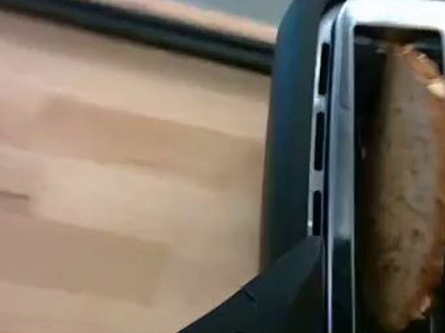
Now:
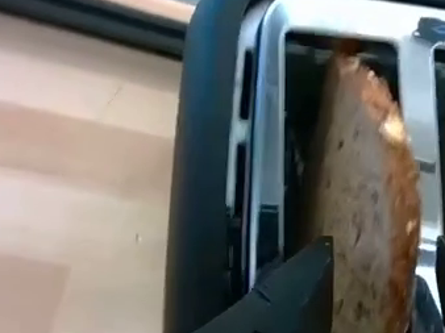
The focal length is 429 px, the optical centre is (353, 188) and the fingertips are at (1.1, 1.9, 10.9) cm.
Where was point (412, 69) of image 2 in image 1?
out of view
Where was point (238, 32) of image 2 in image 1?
[318, 27]
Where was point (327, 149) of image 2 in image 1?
[387, 117]
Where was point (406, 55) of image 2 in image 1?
out of view
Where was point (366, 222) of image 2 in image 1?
[418, 164]
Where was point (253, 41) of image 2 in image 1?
[329, 34]
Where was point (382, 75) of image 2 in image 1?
[432, 58]
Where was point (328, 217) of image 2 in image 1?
[388, 172]
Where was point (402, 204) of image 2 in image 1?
out of view
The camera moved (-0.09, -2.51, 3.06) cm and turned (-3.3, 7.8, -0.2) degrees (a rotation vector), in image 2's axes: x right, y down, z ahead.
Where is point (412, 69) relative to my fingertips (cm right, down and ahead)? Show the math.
Match in image 1: out of view, so can't triangulate
Depth ~ 14.1 cm
Right of the camera = (x - centre x) * depth / focal length = (412 - 353) * 14.1 / 429 = 1.9 cm
Down from the camera = (y - centre y) * depth / focal length = (69 - 188) * 14.1 / 429 = -3.9 cm
From the fingertips = (right, down, depth) - fingertips = (1.9, -3.9, 14.1) - (1.1, 1.9, 10.9) = (0.8, -5.8, 3.2) cm
Between the fingers? no
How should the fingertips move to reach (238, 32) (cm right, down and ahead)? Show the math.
Match in image 1: (318, 27)
Lens distortion: small
Without the rotation = (318, 27) rotated by (3.3, -7.8, 0.2) degrees = (257, -6)
Parallax in y = -6 - 32 = -38 px
Pixels from centre = -6 - 188 = -194 px
Depth = (focal length * move down - pixels from centre * move ahead) / parallax = (429 * (-2.51) - (-194) * 3.06) / (-38) = (-1076.79 - (-593.64)) / (-38) = -483.15 / (-38) = 12.7 cm
Right of the camera = (x - centre x) * depth / focal length = (238 - 353) * 12.7 / 429 = -3.4 cm
Down from the camera = (y - centre y) * depth / focal length = (32 - 188) * 12.7 / 429 = -4.6 cm
From the fingertips = (right, down, depth) - fingertips = (-3.4, -4.6, 12.7) - (1.1, 1.9, 10.9) = (-4.5, -6.5, 1.8) cm
Between the fingers? no
